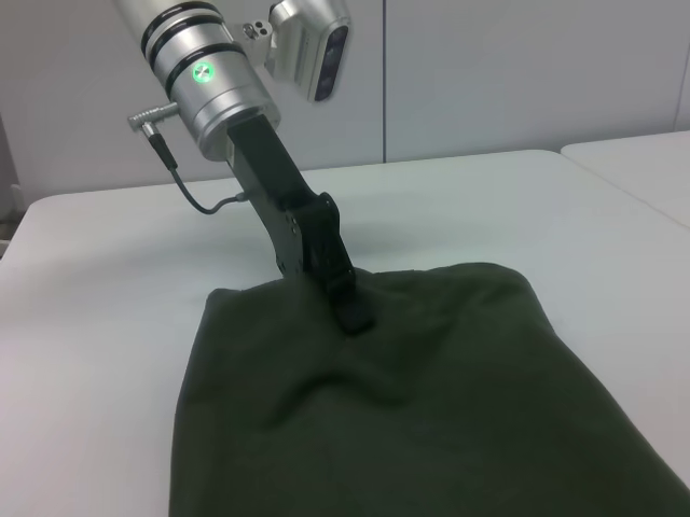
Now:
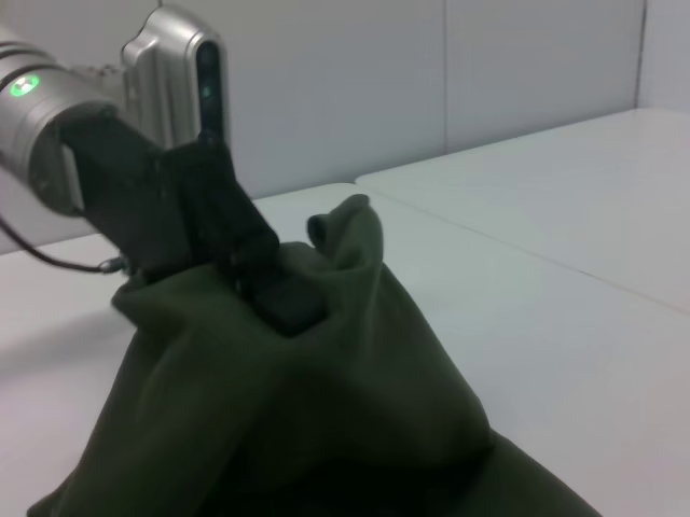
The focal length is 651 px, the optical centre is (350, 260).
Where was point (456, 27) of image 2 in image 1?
out of view
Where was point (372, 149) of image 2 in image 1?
[587, 115]
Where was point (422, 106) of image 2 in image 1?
[657, 71]
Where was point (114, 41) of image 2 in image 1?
out of view
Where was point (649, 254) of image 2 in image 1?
out of view
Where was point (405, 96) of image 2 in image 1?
[640, 58]
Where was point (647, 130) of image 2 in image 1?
out of view
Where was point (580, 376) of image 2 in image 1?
out of view
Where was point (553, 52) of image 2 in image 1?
out of view
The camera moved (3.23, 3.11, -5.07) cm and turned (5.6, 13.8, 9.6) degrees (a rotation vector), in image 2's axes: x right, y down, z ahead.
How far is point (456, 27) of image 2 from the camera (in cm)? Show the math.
Same point in image 1: out of view, so can't triangulate
Estimated depth ≈ 92.8 cm
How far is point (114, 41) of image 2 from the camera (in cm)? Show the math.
Same point in image 1: out of view, so can't triangulate
Estimated depth ≈ 72.0 cm
